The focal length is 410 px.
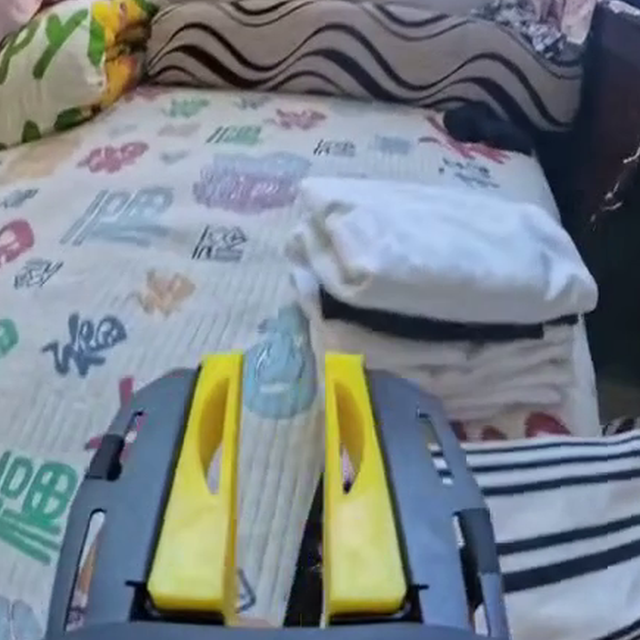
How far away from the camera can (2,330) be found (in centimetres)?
43.4

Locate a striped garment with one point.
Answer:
[587, 536]

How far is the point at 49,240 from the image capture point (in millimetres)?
552

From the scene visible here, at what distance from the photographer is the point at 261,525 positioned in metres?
0.333

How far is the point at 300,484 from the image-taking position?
1.181 feet

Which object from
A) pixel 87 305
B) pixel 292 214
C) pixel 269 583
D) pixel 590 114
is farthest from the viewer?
pixel 590 114

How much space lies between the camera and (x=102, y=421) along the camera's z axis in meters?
0.378

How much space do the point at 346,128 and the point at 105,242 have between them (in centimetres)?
54.0

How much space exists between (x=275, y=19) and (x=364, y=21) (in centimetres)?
21.4

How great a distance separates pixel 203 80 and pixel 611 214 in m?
1.004

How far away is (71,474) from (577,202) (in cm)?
106.3

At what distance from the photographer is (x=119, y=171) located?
27.04 inches

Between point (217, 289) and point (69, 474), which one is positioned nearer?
point (69, 474)

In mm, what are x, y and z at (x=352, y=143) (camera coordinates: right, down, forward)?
(67, -347, 776)

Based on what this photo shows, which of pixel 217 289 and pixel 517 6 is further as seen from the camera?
pixel 517 6

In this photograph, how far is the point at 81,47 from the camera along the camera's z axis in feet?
2.417

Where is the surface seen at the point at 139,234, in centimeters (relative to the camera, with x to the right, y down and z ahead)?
(-26.3, -12.8, 56.2)

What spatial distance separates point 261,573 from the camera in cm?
30.6
